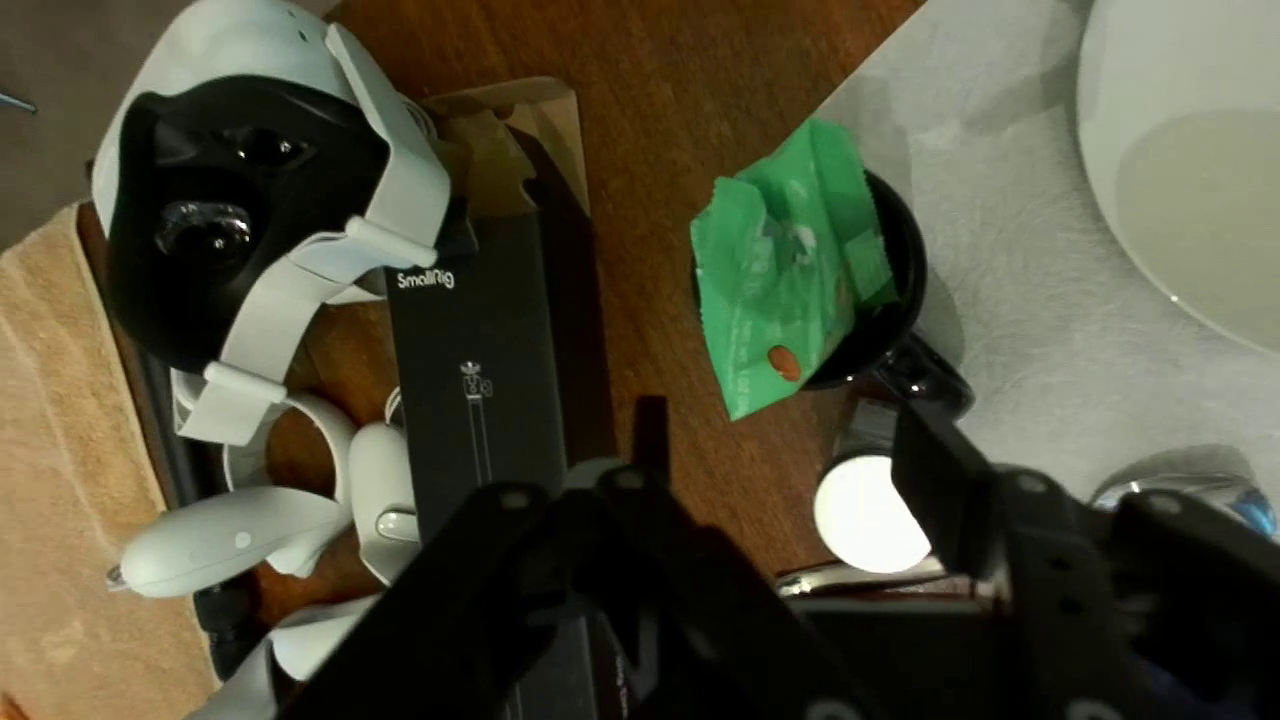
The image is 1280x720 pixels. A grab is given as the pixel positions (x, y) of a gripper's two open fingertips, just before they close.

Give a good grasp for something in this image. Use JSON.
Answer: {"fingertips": [[681, 313], [917, 211]]}

